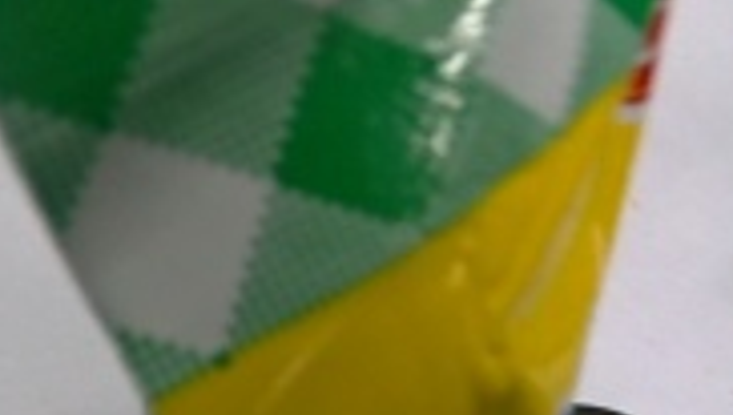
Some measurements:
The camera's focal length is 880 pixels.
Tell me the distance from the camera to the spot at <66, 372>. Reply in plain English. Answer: The camera is 21.6 cm from the spot at <66, 372>.
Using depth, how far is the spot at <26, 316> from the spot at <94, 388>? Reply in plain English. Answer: That's roughly 2.7 cm.
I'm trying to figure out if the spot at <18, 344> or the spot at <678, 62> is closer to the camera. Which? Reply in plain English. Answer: The spot at <18, 344> is nearer.
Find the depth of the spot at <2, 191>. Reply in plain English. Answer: I'd estimate 23.9 cm.
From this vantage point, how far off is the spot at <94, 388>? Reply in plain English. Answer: 21.6 cm.
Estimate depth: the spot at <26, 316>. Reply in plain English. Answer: The depth is 22.1 cm.
